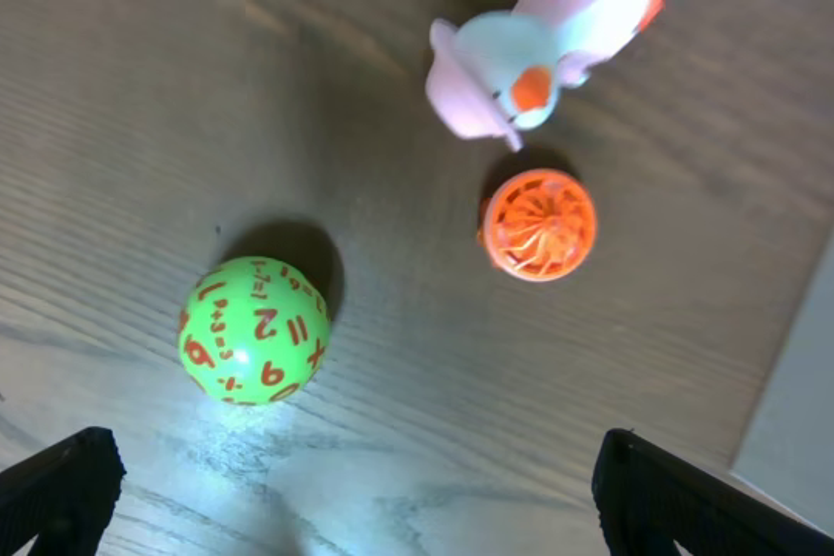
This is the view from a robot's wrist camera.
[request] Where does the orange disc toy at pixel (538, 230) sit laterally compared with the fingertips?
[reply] right by 8.7 centimeters
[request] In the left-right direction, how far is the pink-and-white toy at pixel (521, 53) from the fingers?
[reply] right by 7.0 centimeters
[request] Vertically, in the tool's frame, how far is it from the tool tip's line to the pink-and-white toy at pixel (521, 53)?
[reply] up by 6.5 centimeters
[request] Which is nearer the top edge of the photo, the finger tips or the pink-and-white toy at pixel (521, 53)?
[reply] the pink-and-white toy at pixel (521, 53)
